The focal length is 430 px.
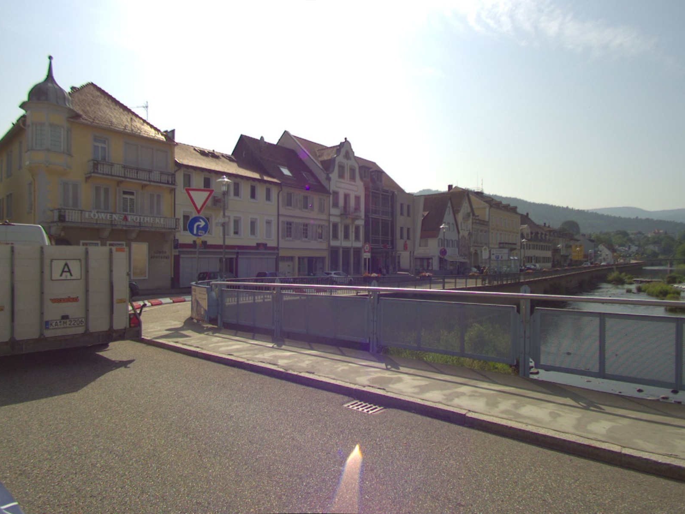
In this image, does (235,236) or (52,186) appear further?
(235,236)

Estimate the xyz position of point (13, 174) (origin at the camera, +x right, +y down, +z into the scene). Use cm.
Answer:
(-2363, -576, 2912)

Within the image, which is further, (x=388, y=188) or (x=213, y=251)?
(x=388, y=188)

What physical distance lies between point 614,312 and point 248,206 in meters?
34.4

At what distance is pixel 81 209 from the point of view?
1014 inches

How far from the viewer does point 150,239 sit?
29517mm

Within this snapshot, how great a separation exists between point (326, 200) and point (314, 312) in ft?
128

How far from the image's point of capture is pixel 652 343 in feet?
15.2

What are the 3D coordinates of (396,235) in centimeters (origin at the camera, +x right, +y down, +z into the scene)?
(726, -282, 5863)

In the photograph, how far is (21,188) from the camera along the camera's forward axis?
89.2 feet

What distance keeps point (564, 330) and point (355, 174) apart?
46.5 meters

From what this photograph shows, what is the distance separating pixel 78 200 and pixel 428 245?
53562 millimetres

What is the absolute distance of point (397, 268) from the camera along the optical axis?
58.8 m

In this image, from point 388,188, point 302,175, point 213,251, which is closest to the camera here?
point 213,251

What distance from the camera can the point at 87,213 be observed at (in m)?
24.7

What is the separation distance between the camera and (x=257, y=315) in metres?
8.59

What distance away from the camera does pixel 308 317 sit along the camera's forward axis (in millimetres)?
7701

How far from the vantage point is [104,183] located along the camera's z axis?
26.9 meters

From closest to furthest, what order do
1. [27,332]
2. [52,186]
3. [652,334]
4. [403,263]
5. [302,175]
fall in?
[652,334] → [27,332] → [52,186] → [302,175] → [403,263]

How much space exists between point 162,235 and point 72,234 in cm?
614

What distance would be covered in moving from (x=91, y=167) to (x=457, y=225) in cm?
6209

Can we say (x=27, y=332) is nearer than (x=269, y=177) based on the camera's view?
Yes

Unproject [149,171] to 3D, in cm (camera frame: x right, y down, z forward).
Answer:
(-1329, -573, 2856)
